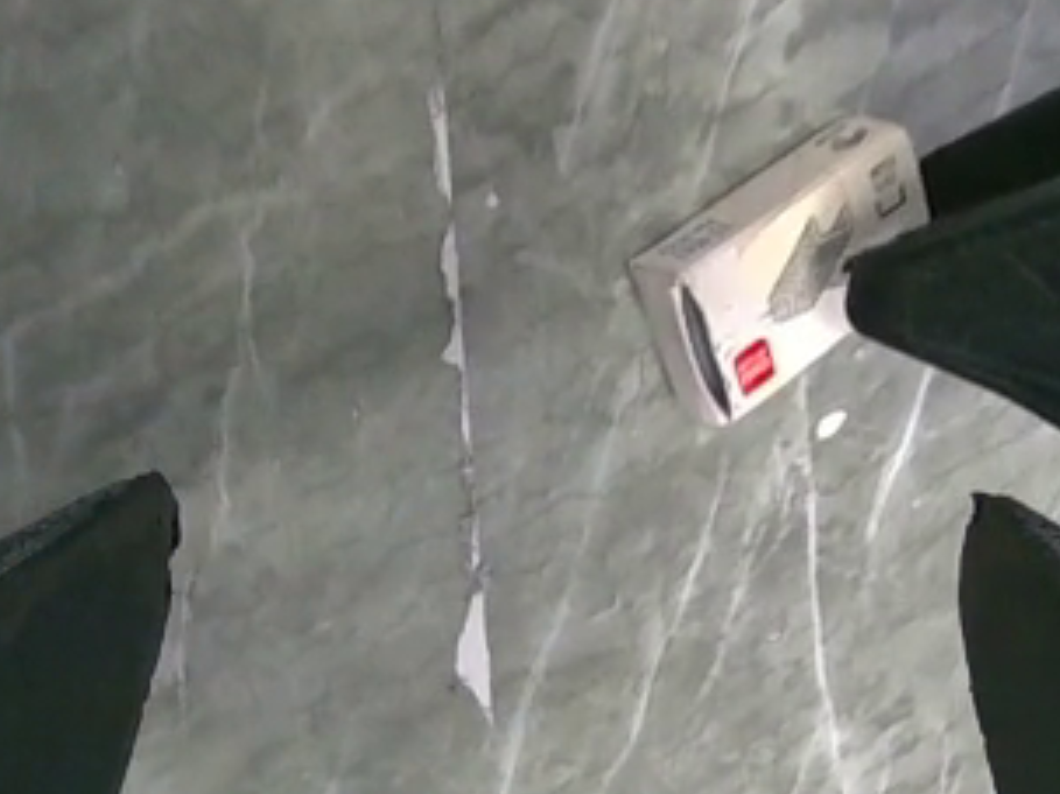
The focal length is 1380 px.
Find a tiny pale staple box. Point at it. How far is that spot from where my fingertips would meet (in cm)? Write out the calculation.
Where the fingertips would meet: pixel (560, 514), depth ~ 14.9 cm
Tiny pale staple box: pixel (739, 288), depth ~ 23.3 cm
Ahead = object depth - fingertip depth = 23.3 - 14.9 = 8.4 cm
Right of the fingertips ~ 2.7 cm
Down from the fingertips ~ -2.8 cm
Straight-line distance = sqrt(ahead**2 + right**2 + down**2) = sqrt(8.4**2 + 2.7**2 + (-2.8)**2) = 9.3 cm
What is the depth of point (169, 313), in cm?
18.8
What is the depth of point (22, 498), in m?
0.182
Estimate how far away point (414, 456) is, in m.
0.218
